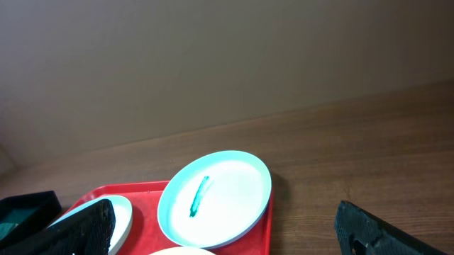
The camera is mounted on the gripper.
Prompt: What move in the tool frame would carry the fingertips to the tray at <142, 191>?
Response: 16.9 cm left / 24.1 cm down / 29.4 cm forward

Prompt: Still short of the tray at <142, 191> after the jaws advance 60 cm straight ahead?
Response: no

